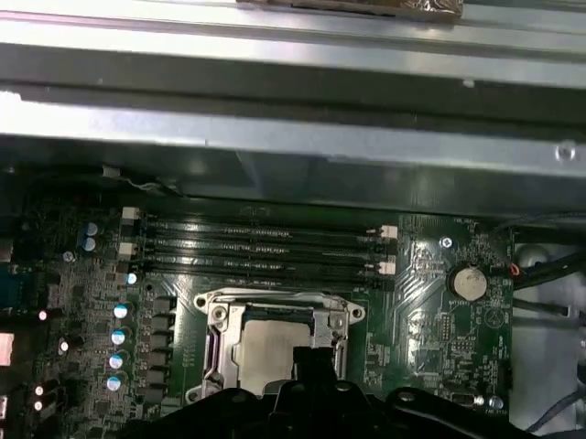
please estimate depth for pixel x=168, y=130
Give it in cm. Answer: about 7.4 cm
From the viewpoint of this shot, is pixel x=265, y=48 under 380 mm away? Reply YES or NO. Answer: YES
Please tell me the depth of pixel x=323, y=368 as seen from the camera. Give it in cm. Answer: about 12.8 cm
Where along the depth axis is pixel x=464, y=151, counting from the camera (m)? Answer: about 0.075 m
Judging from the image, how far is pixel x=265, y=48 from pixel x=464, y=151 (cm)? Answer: about 21.6 cm
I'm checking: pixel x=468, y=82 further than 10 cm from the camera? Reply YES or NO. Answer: NO
